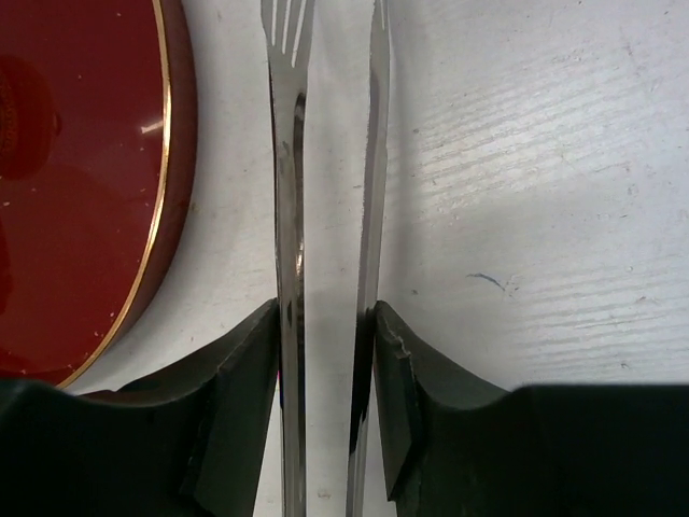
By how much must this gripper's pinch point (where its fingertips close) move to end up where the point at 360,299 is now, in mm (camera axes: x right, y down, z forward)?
(12, -3, 16)

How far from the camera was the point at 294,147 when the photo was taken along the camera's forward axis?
0.162 m

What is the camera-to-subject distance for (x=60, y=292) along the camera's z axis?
0.219 m

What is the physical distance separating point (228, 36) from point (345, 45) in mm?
51

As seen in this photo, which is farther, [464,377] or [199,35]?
[199,35]

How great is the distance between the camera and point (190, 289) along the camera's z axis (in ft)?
0.636

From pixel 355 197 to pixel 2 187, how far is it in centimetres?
19.6

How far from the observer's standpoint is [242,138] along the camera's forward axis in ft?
0.569

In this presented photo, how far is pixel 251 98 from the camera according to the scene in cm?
17.0

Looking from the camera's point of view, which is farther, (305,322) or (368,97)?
(305,322)

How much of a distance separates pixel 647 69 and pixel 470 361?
0.355ft

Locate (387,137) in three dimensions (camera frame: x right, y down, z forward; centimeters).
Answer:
(1.5, -4.7, 15.4)

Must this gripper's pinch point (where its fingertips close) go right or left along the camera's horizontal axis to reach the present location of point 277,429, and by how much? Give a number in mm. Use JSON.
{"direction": "left", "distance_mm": 24}

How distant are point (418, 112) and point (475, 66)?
2.3 cm

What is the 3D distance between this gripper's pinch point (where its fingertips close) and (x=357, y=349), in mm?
23

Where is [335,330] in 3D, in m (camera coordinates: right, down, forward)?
(-0.004, 0.027, 0.172)

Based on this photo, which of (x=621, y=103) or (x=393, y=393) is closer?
(x=393, y=393)

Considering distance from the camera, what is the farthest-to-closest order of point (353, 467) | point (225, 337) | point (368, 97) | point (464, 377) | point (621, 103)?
point (353, 467), point (368, 97), point (621, 103), point (225, 337), point (464, 377)

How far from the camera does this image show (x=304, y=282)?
0.173m

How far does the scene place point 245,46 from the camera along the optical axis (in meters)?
0.167

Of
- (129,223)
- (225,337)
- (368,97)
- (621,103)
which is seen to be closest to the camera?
(225,337)

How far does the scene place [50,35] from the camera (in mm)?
196

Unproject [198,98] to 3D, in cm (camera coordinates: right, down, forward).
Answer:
(-6.2, -7.0, 17.7)

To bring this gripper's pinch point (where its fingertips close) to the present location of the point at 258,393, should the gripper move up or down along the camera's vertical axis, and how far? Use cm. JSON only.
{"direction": "down", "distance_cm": 1.7}

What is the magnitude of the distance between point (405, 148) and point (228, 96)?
0.254 ft

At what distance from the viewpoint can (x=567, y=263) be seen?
0.140 meters

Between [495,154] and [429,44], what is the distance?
44mm
